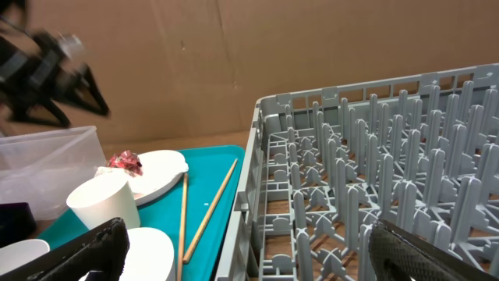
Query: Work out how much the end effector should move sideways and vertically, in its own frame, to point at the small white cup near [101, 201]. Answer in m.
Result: Left: 0.182 metres, down: 0.129 metres.
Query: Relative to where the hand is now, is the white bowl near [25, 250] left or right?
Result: Left.
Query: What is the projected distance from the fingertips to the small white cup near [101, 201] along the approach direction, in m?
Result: Approximately 0.179 metres.
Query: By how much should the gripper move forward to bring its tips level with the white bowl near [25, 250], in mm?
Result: Approximately 164 millimetres.
